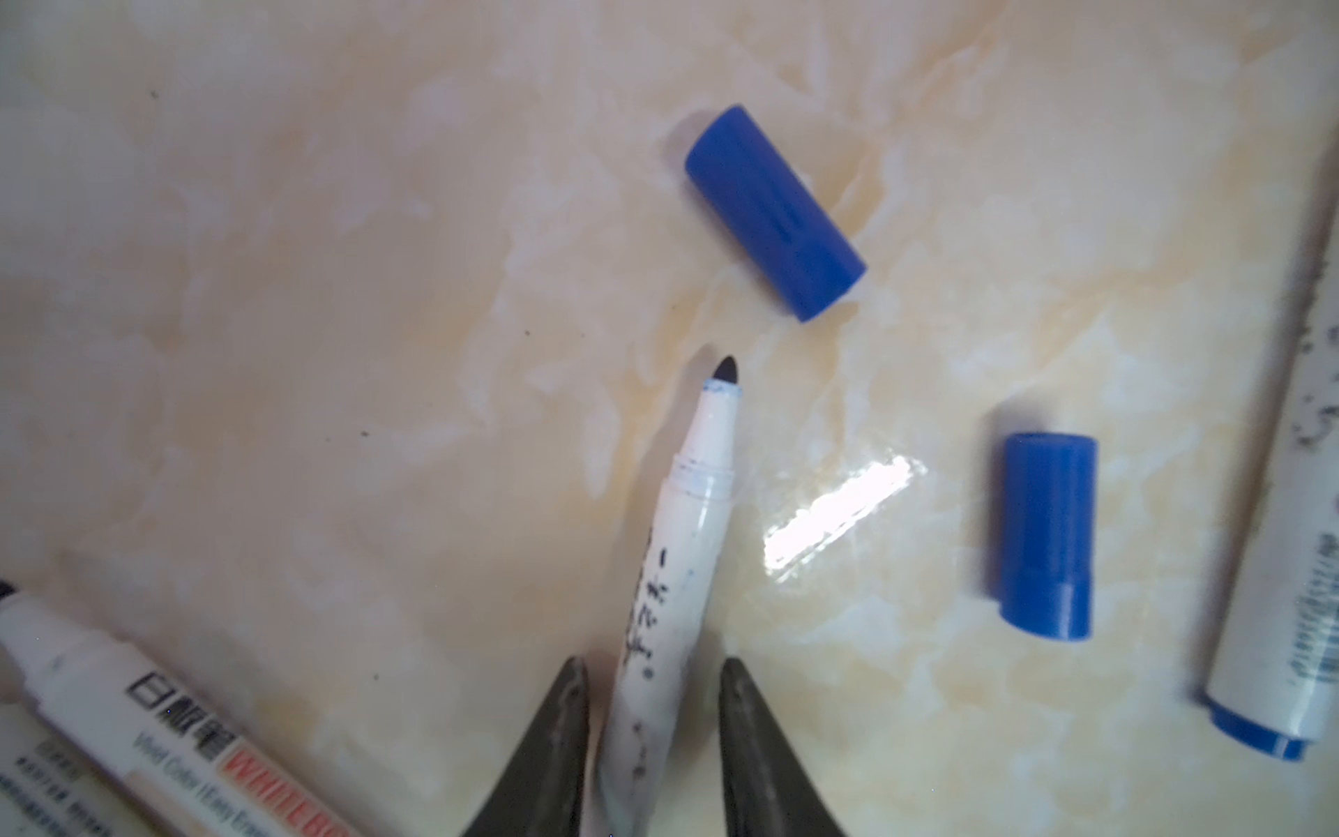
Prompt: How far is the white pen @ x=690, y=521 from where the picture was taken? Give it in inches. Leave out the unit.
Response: 3.2

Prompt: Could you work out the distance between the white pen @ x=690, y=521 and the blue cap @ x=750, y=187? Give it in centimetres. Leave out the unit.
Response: 5.4

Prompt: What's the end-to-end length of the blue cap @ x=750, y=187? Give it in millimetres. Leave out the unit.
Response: 34

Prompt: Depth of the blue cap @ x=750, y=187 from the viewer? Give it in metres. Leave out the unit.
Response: 0.078

